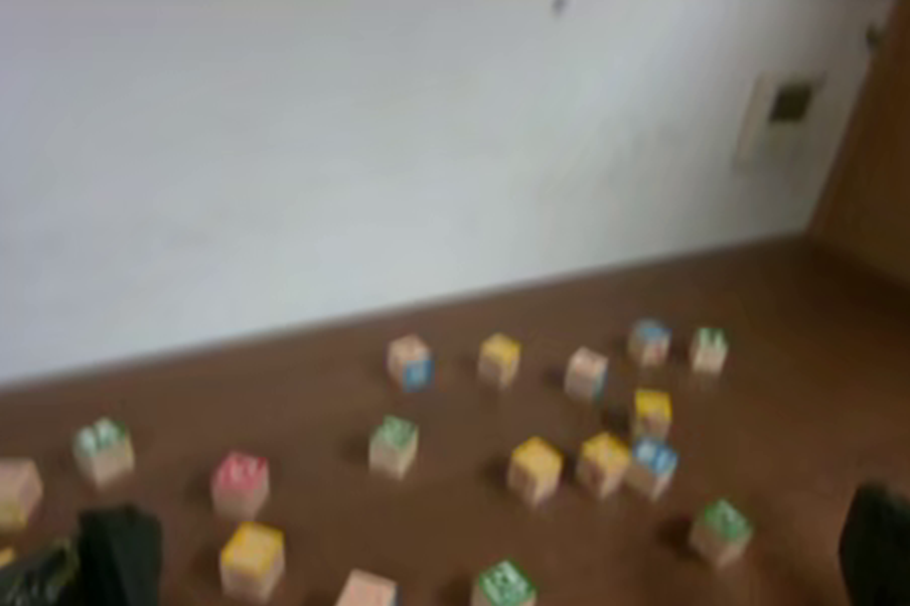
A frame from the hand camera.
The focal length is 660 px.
(1) Starting your eye at the picture cube at (7, 488) in the image and moving it to the plain-faced cube at (723, 528), does your gaze move left or right?
Solution: right
(2) If x runs from the photo's left edge rightward, is the plain-faced cube at (723, 528)'s x minus the wooden cube at (369, 594)'s x negative?
Solution: no
(3) Would the NumPy slice img[:, img.shape[1] // 2:] include the picture cube at (7, 488)?
Solution: no
